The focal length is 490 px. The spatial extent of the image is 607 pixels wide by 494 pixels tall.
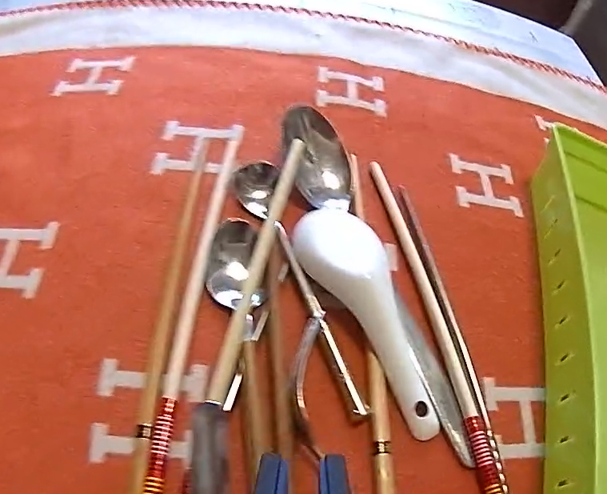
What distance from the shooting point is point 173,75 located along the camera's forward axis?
0.314 m

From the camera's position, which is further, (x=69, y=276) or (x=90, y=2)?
(x=90, y=2)

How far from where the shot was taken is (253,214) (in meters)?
0.252

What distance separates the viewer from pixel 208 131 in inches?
11.22

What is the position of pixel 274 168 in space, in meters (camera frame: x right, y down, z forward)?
(-0.015, -0.042, 0.260)

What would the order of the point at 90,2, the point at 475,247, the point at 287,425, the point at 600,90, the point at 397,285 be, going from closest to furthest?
the point at 287,425 < the point at 397,285 < the point at 475,247 < the point at 90,2 < the point at 600,90

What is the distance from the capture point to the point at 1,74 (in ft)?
0.991

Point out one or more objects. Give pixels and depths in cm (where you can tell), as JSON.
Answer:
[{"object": "white ceramic spoon", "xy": [361, 288], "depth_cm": 21.5}, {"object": "tray", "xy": [601, 344]}]

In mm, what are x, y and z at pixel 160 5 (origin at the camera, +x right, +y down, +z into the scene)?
(-118, -210, 370)

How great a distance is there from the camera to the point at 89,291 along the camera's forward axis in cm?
21.6

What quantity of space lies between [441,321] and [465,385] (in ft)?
0.109

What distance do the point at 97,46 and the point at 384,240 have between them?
258 millimetres

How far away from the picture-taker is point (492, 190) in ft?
0.973

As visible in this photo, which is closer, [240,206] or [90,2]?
[240,206]

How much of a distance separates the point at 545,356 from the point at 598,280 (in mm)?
78

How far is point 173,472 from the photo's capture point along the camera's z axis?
0.175 meters

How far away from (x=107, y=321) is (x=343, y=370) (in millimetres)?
108

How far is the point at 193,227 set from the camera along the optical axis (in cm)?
24.3
